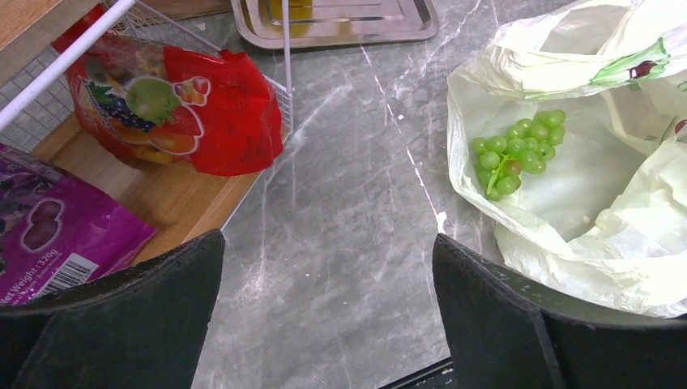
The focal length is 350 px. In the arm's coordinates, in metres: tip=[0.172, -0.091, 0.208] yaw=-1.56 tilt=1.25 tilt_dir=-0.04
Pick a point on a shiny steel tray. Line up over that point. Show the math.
Shiny steel tray: pixel (330, 22)
Spot straight below the gripper: (303, 287)
Offset right in the picture ≈ 0.015 m
Offset up in the picture ≈ 0.313 m
Picture right, in the arm's axes = (cos(yaw), sin(yaw)) = (cos(-1.56), sin(-1.56)) = (0.011, -1.000)
Picture up, in the arm's axes = (-sin(yaw), cos(yaw)) = (1.000, 0.011)
Move = offset right · picture right + offset up · picture up = 0.015 · (0.011, -1.000) + 0.313 · (1.000, 0.011) = (0.313, -0.012) m
New position = tip + move = (0.172, -0.091) + (0.313, -0.012) = (0.485, -0.103) m
Length of the move = √(0.313² + (-0.012)²) = 0.313 m
Lined up already (within 0.02 m)? 0.313 ≥ 0.02, so no
